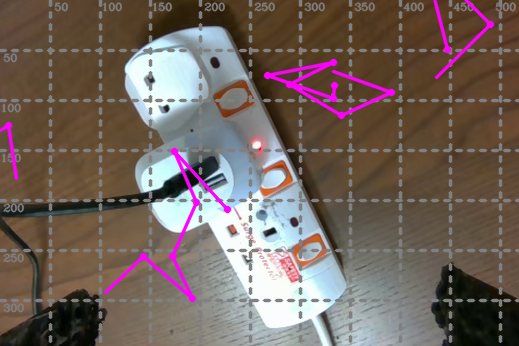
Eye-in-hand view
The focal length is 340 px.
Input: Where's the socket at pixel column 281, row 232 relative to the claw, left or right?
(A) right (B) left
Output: A
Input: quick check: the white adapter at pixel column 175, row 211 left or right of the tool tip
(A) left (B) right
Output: A
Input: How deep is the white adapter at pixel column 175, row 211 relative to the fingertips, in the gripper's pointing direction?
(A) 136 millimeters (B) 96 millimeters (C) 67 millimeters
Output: B
